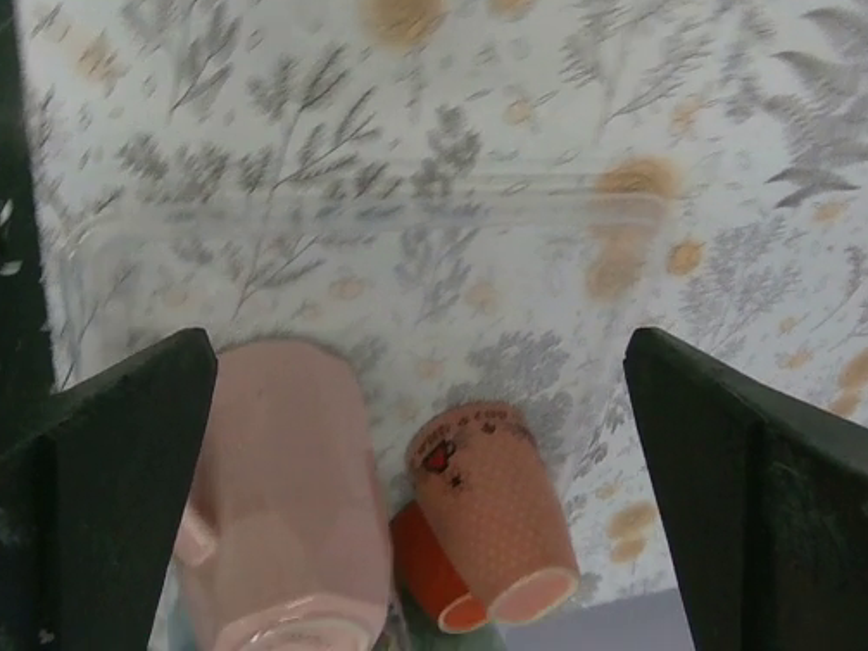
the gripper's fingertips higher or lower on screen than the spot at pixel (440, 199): lower
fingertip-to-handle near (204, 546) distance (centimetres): 14.9
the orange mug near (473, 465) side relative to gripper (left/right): right
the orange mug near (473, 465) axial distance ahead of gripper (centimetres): 6.7
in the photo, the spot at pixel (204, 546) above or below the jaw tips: below
